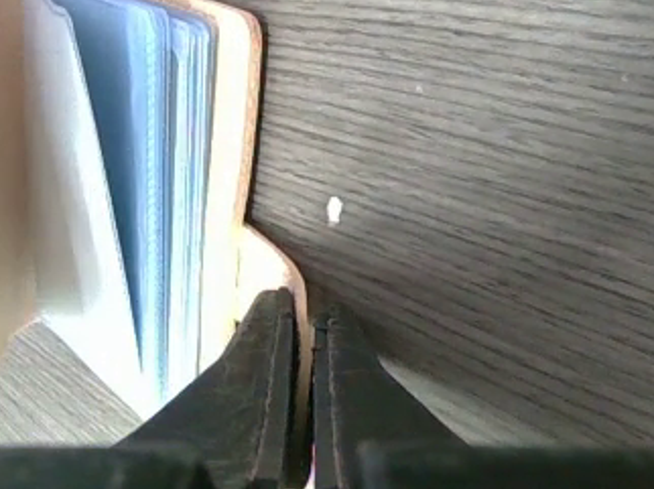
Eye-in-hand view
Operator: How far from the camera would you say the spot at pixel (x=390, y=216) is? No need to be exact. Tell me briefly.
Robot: Roughly 136 mm from the viewpoint.
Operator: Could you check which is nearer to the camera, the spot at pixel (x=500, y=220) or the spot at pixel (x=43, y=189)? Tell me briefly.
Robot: I'd say the spot at pixel (x=500, y=220).
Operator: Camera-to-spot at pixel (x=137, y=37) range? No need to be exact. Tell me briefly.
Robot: It's about 159 mm away.
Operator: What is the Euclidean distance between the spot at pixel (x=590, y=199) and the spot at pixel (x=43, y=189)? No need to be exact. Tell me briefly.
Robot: 139 mm or so.
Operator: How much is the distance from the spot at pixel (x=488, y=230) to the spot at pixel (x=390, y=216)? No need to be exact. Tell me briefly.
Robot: Roughly 19 mm.
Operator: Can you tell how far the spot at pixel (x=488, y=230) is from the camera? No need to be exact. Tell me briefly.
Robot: 123 mm or so.
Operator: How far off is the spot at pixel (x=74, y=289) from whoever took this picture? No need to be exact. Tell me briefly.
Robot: Maybe 202 mm.
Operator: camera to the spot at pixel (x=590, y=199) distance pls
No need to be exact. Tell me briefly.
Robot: Somewhere near 110 mm.
